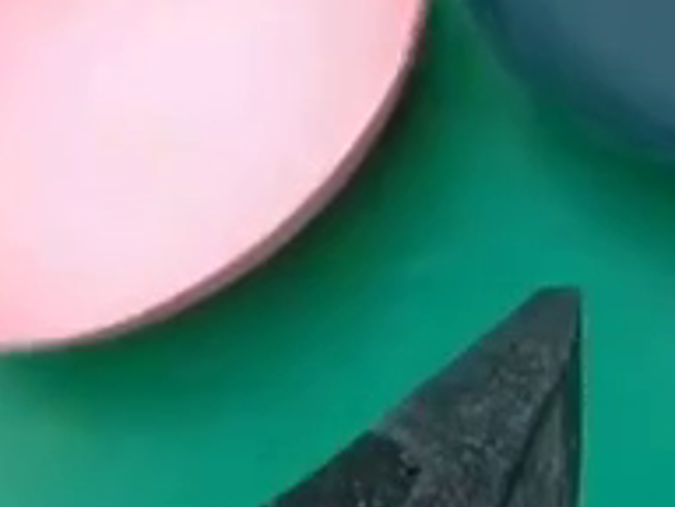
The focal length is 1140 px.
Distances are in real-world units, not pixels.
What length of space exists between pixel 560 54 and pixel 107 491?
16.1 cm

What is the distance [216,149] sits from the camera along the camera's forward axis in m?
0.340

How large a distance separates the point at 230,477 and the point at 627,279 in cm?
10.8

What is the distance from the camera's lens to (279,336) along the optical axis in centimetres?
31.1

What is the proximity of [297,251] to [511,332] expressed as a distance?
22.6cm

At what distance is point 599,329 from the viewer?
10.72 inches

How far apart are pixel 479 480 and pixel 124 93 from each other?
1.021 feet

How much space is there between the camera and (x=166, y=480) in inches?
12.05

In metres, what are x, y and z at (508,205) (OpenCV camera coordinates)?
(0.045, -0.012, 0.299)

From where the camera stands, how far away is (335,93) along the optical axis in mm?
326

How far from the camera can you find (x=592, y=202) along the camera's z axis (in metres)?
0.289

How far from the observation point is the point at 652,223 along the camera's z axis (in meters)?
0.278

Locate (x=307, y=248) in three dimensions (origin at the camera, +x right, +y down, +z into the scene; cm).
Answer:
(-0.6, -0.2, 32.0)

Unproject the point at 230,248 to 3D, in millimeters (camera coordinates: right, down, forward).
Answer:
(-26, -2, 318)

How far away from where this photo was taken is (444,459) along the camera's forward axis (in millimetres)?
73

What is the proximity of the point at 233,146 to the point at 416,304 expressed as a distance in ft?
0.253

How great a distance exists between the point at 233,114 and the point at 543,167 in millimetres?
96

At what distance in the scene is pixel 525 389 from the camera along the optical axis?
0.275 ft
